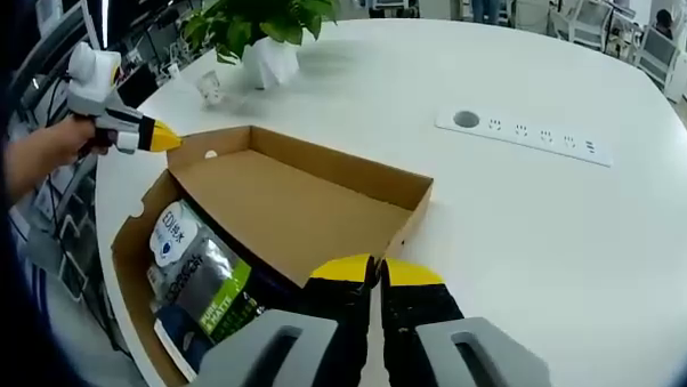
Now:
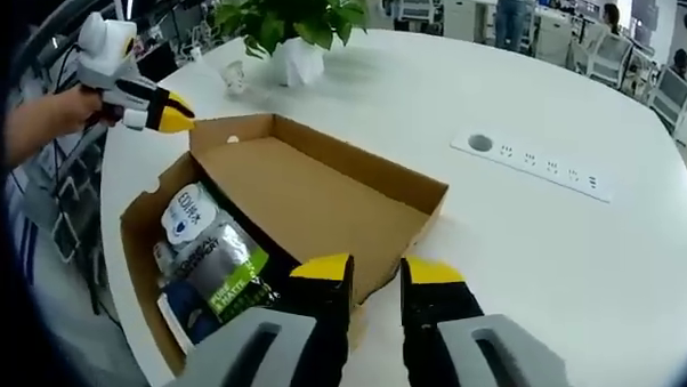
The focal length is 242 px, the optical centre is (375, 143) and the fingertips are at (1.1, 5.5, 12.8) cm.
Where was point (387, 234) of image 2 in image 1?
[371, 230]
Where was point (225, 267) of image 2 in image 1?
[211, 285]
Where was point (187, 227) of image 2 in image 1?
[172, 247]
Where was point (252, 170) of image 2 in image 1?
[230, 181]
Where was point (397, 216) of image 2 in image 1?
[380, 216]
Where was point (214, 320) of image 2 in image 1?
[207, 341]
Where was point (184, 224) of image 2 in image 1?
[169, 244]
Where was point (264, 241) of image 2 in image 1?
[244, 253]
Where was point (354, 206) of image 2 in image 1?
[335, 205]
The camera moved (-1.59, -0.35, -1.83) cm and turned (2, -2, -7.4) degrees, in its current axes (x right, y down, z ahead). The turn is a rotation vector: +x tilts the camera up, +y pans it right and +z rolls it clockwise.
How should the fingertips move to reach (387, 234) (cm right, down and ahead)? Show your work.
Same point in image 1: (371, 230)
Lens distortion: small
Corrected for the turn = (371, 230) rotated by (-2, 2, 7.4) degrees = (368, 239)
Disparity in x = 368 - 387 = -19 px
Pixels from centre = 368 - 375 = -7 px
Depth = (focal length · move right - pixels from centre · move ahead) / disparity = (242 · (-1.59) - (-7) · (-1.83)) / (-19) = (-384.78 - 12.81) / (-19) = -397.59 / (-19) = 20.9 cm
Right of the camera ≈ 1.1 cm
Down from the camera ≈ 8.3 cm
From the fingertips = (right, down, depth) - fingertips = (1.1, 8.3, 20.9) - (1.1, 5.5, 12.8) = (0.0, 2.8, 8.1) cm
Between the fingers? no
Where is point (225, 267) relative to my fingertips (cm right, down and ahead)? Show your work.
Same point in image 1: (211, 285)
Lens distortion: too large to triangulate
Depth by eye ≈ 15.9 cm
Right of the camera ≈ -12.9 cm
Down from the camera ≈ 10.7 cm
From the fingertips = (right, down, depth) - fingertips = (-12.9, 10.7, 15.9) - (1.1, 5.5, 12.8) = (-14.0, 5.2, 3.1) cm
Between the fingers? no
